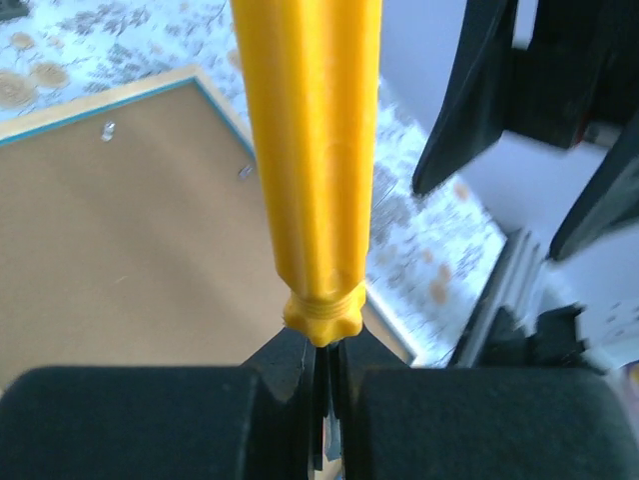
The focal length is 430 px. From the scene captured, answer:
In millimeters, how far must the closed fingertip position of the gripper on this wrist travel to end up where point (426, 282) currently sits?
467

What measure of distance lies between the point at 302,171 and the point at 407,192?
0.598 meters

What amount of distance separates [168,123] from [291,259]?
41.5 centimetres

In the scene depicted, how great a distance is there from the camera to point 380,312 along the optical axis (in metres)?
0.510

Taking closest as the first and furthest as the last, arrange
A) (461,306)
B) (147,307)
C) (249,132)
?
(147,307), (249,132), (461,306)

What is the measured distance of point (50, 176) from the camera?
0.363 m

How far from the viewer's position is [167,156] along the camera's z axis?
430 mm

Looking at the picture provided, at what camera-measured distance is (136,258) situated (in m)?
0.375

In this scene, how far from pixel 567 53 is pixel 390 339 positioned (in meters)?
0.378

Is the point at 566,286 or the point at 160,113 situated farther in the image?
the point at 566,286

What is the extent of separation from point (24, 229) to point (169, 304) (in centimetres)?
12.3

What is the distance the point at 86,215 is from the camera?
367 mm

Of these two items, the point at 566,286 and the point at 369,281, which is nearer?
the point at 369,281

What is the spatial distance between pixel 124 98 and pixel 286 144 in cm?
42.4

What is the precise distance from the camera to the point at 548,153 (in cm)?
71.3

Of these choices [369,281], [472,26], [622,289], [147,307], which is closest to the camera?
[472,26]

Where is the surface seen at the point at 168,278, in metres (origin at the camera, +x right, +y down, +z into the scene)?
(-0.133, 0.034, 0.384)

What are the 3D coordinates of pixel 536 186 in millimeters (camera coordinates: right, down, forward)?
(391, -96, 755)

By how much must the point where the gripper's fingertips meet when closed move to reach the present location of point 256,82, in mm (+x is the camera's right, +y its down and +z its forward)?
(-12, -41, -92)

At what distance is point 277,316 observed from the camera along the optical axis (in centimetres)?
43.0

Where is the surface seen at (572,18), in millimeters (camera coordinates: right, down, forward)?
(115, -100, 190)

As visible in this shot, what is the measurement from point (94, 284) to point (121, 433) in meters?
0.359

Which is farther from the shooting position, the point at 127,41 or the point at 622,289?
the point at 622,289

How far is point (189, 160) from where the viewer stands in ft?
1.450

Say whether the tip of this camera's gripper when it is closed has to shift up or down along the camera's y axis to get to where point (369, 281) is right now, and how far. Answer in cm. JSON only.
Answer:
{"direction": "down", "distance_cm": 3.1}

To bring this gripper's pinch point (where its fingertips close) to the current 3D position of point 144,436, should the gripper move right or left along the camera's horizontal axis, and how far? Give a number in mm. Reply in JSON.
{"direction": "left", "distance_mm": 16}

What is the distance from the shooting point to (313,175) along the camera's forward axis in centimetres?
6.5
